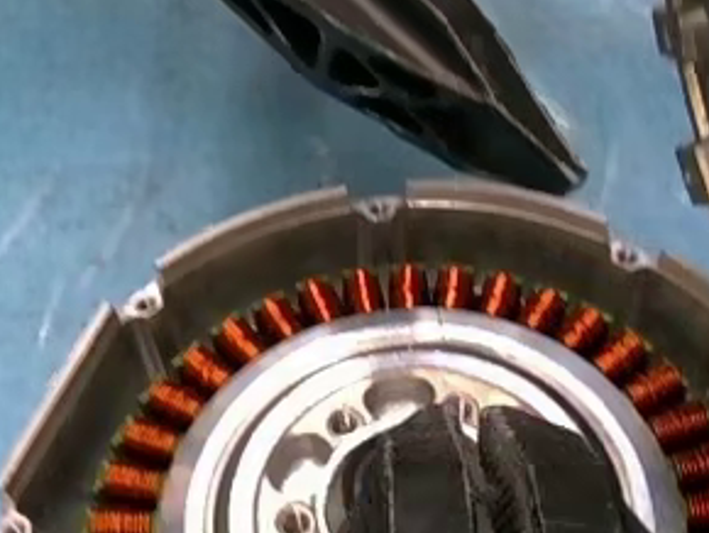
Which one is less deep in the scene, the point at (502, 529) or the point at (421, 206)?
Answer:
The point at (502, 529)
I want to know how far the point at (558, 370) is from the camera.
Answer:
120 millimeters
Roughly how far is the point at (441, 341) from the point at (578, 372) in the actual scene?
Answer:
18 millimeters
